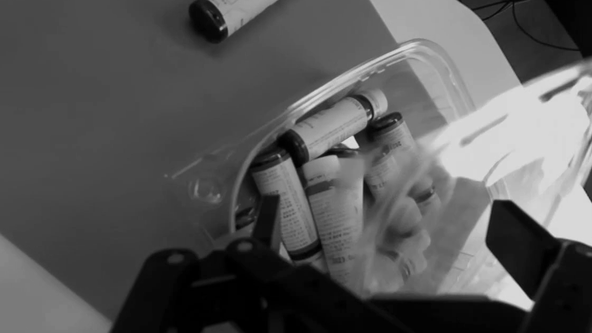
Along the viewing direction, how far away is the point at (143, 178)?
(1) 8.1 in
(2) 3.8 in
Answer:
1
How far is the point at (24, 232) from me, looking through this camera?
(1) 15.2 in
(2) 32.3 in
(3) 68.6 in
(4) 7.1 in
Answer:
4
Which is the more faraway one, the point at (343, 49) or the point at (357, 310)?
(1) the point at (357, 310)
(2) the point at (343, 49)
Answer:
2
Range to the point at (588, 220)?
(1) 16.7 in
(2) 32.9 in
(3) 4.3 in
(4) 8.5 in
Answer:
1
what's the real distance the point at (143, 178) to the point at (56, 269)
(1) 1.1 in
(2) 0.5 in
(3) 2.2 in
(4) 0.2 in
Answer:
3
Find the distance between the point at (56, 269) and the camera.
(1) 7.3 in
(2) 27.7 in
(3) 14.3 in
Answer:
1
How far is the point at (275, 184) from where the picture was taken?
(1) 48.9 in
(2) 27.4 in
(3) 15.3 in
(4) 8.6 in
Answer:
4
